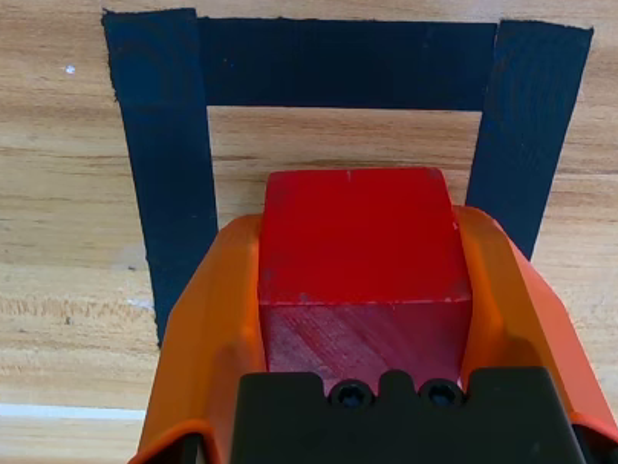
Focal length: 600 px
The z-distance from the camera to the red cube at column 364, row 248 is 0.12m.
The z-distance from the camera to the surface at column 462, row 294 is 0.11m.
The z-distance from the camera to the surface at column 455, row 26 is 0.12m.
The z-distance from the camera to the surface at column 103, row 287 is 0.17m.
The z-distance from the camera to the surface at column 300, row 121 is 0.14m.
The z-distance from the camera to the surface at column 124, row 346 is 0.18m.
